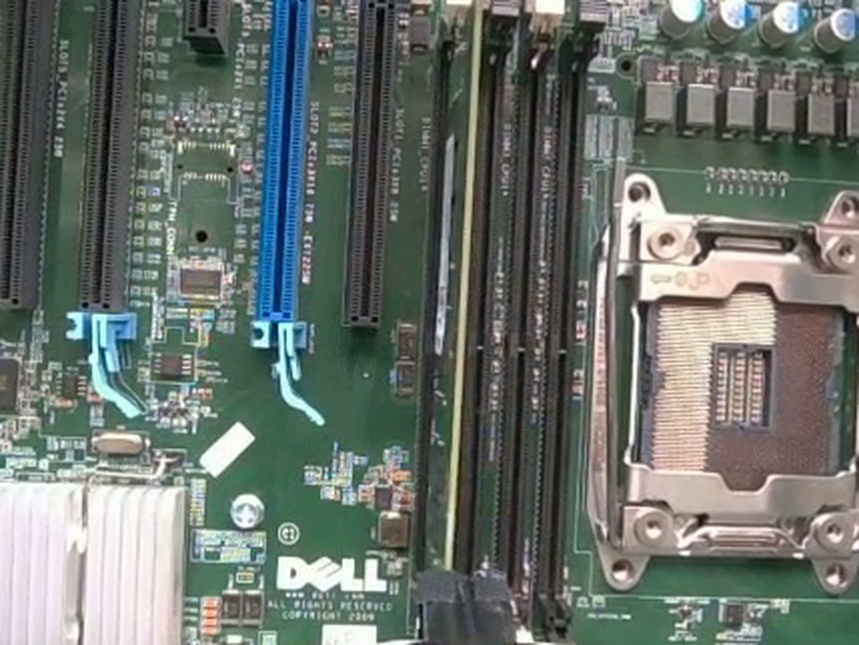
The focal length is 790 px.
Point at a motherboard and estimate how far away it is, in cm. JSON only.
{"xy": [275, 491], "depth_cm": 19.1}
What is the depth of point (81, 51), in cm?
18.9
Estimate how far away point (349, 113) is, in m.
0.19
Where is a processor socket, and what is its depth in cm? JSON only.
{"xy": [749, 365], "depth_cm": 19.7}
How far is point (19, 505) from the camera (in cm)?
17.7
